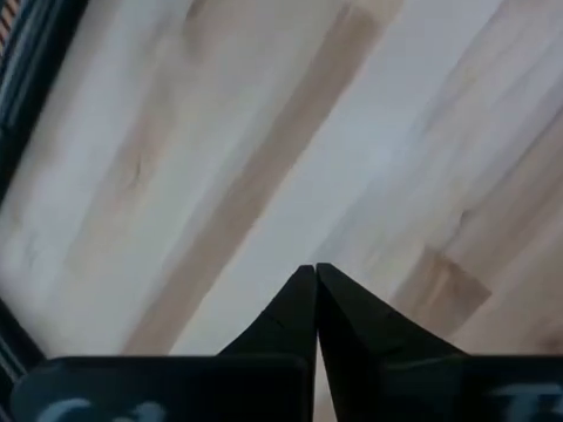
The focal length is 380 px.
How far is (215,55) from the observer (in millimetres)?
264

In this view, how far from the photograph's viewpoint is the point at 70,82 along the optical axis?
0.32 m

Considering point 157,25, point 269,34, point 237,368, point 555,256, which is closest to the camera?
point 237,368

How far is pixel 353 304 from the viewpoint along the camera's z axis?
0.08m

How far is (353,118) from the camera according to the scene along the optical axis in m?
0.23

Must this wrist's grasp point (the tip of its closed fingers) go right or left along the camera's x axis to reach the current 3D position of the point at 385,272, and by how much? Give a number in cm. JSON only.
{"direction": "right", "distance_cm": 5.1}

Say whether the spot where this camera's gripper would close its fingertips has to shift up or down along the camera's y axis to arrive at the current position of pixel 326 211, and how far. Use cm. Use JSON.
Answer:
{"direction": "up", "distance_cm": 2.0}

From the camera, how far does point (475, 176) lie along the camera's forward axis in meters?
0.20

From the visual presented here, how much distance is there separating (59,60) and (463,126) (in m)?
0.33

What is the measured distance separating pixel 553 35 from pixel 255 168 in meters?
0.17

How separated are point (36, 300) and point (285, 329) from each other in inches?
14.51

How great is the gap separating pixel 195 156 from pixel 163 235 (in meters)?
0.07

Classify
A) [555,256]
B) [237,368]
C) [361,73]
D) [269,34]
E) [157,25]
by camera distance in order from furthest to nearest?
1. [157,25]
2. [269,34]
3. [361,73]
4. [555,256]
5. [237,368]

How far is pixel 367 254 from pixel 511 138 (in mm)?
97

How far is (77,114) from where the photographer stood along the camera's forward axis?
1.050 ft

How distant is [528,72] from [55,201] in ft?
1.18

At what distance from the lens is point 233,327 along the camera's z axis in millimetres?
263

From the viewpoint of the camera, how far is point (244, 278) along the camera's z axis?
10.18 inches

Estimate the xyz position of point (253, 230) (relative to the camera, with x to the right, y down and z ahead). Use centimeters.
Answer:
(-1.9, 1.3, 25.5)

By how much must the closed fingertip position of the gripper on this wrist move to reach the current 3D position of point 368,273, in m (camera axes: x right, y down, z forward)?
(0.043, 0.017, 0.116)

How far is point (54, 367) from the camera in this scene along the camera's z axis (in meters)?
0.04

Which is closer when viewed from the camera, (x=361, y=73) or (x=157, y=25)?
(x=361, y=73)

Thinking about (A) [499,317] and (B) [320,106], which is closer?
(A) [499,317]

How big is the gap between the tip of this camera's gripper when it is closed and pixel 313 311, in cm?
3.4

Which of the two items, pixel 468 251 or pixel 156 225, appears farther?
pixel 156 225

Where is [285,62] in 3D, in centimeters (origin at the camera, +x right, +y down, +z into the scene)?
(0.3, -9.5, 24.4)

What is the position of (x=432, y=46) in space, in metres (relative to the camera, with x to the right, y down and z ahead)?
(0.083, -0.090, 0.209)
